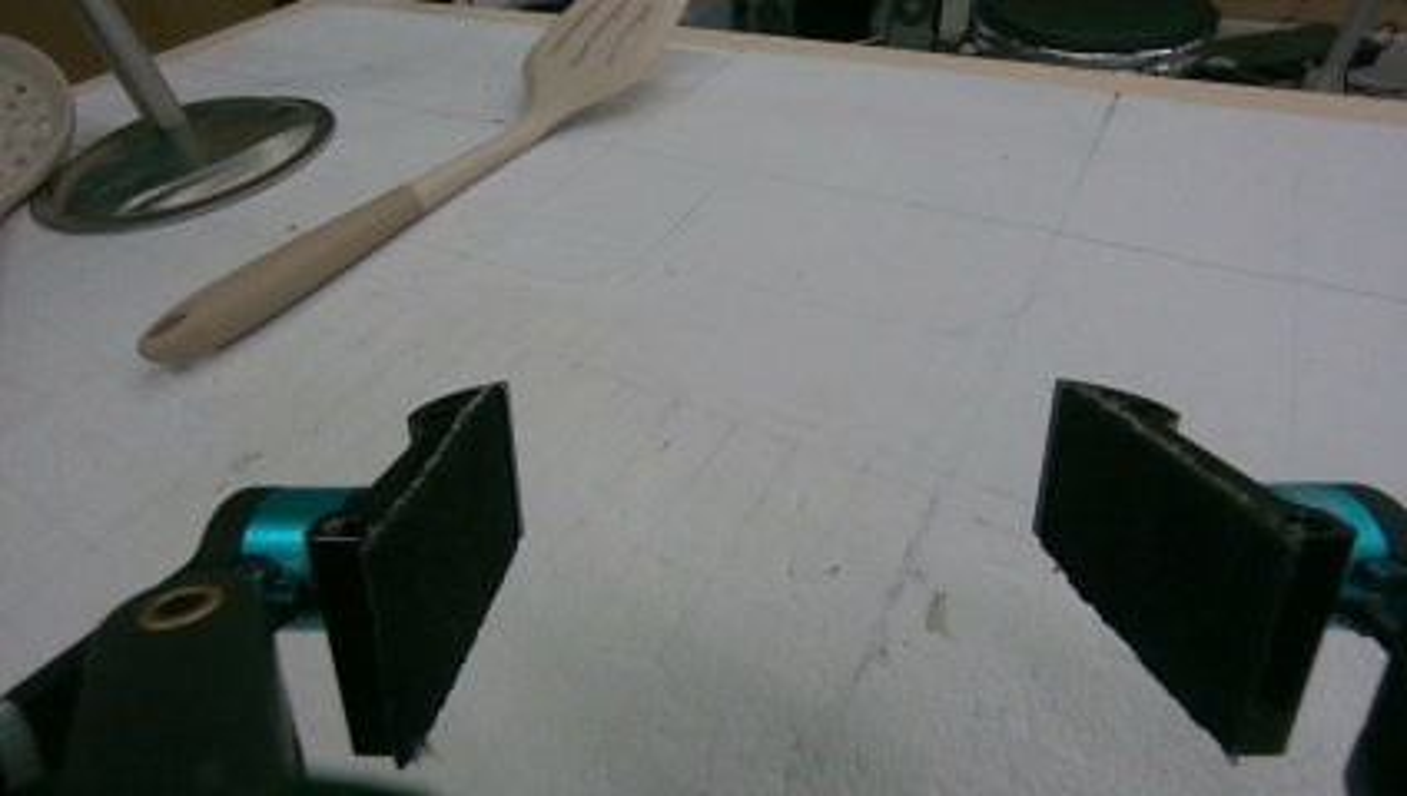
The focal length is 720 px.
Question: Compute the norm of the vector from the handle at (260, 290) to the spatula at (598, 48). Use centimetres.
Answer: around 20.4 centimetres

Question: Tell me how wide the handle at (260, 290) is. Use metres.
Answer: around 0.020 metres

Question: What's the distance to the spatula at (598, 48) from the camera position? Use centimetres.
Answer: around 36.4 centimetres

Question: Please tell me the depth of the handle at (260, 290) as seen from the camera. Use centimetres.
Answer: around 25.8 centimetres

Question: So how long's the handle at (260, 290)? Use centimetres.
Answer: around 11.6 centimetres

